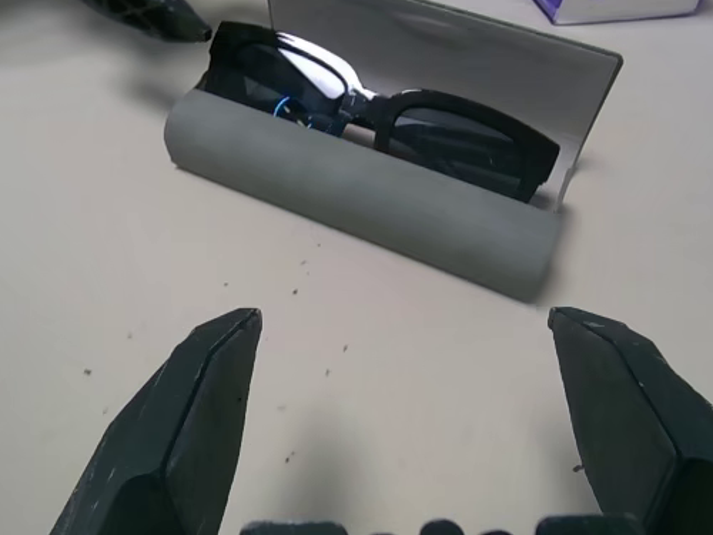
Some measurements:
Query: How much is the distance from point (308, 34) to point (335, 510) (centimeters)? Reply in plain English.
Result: From point (308, 34) to point (335, 510) it is 20.1 cm.
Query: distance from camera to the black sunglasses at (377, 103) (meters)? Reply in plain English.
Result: Seen from the camera, the black sunglasses at (377, 103) lies at a depth of 0.214 m.
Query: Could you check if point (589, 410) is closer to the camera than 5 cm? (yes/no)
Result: no
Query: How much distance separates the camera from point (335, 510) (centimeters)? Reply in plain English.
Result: In this image, the depth of point (335, 510) is roughly 15.0 cm.
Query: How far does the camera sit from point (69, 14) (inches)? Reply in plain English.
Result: Point (69, 14) is at a depth of 11.7 in.
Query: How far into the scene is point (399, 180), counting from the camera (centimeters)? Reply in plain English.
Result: Relative to the camera, point (399, 180) sits at a depth of 19.8 cm.
